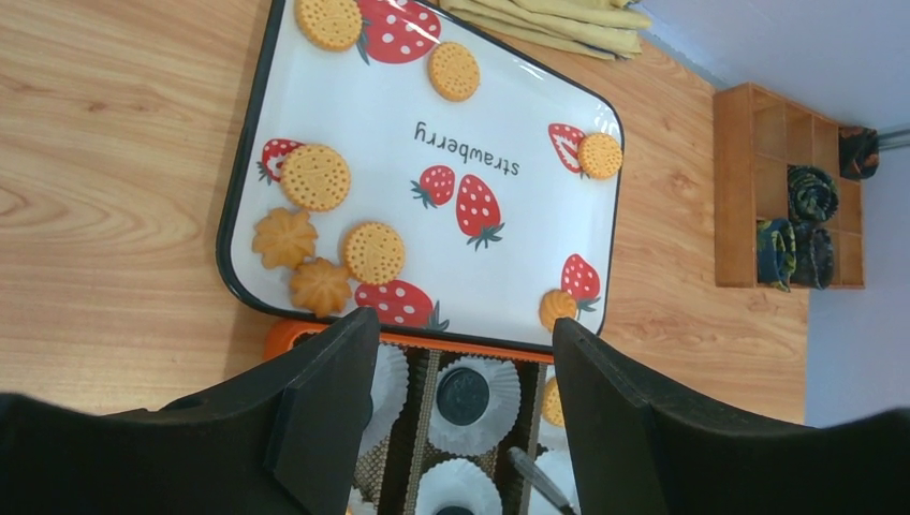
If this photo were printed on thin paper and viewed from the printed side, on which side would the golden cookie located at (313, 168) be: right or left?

Left

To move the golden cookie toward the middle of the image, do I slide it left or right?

Right

